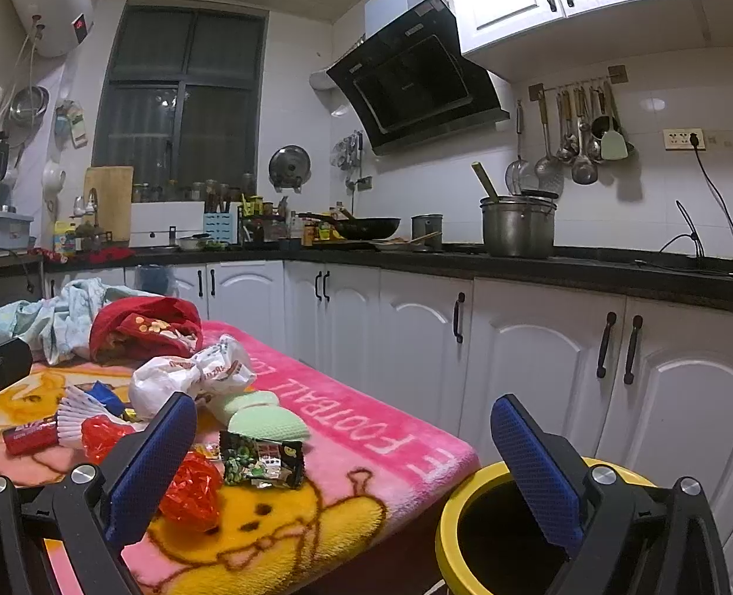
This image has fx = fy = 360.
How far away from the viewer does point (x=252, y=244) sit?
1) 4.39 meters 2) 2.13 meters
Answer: 2
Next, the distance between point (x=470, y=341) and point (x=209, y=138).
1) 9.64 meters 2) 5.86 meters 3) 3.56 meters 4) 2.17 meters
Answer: 4
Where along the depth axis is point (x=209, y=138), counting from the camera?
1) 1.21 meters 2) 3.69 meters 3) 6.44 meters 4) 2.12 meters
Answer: 4
